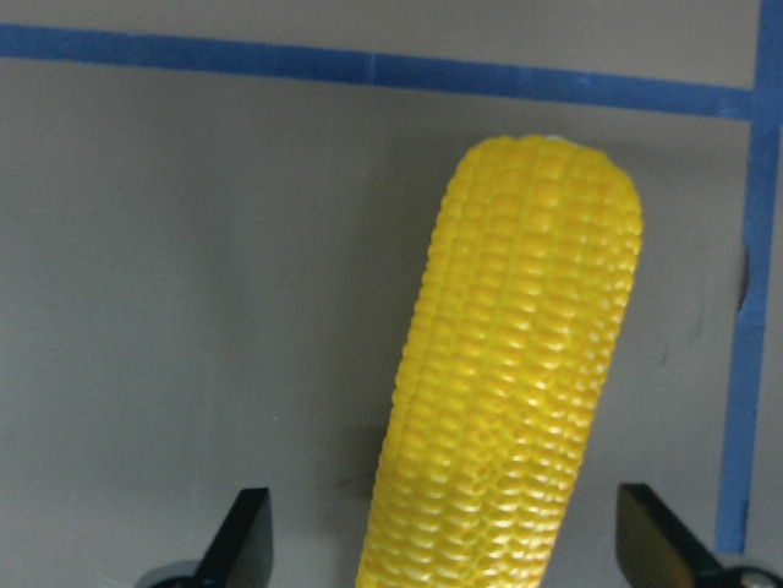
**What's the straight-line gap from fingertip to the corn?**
2 inches

